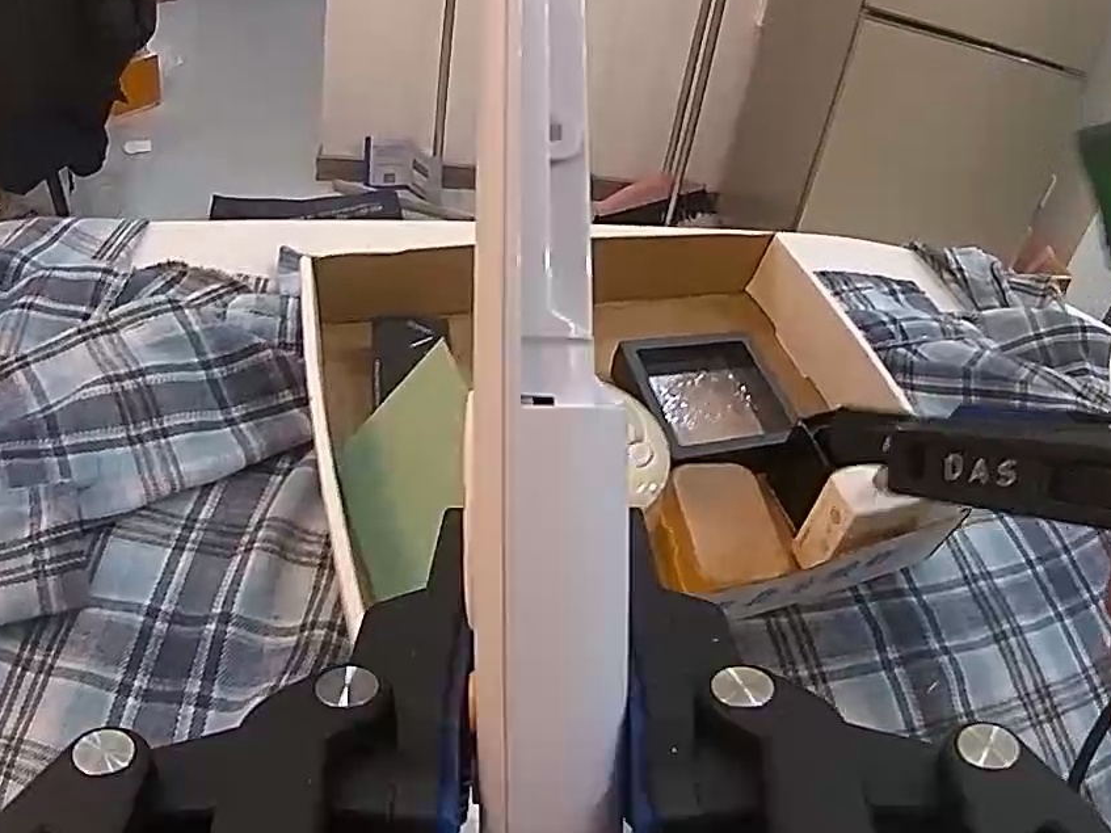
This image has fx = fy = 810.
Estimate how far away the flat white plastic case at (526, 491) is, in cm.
8.1
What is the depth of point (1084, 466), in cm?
15.0
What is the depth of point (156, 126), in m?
1.948
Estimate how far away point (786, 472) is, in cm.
31.5
